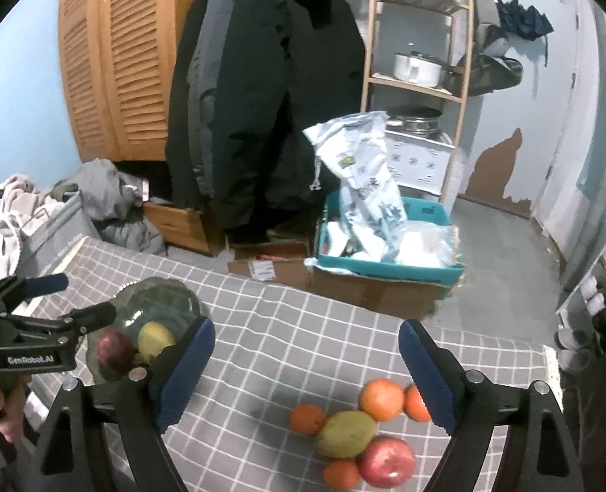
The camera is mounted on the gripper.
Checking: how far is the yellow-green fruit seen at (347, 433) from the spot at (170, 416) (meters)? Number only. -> 0.265
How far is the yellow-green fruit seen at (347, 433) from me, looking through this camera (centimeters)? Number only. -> 24.6
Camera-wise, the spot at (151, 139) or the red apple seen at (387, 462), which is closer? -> red apple seen at (387, 462)
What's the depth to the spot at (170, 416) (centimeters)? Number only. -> 6.2
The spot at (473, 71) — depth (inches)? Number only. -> 20.8
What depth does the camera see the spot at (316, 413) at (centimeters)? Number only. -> 28.3
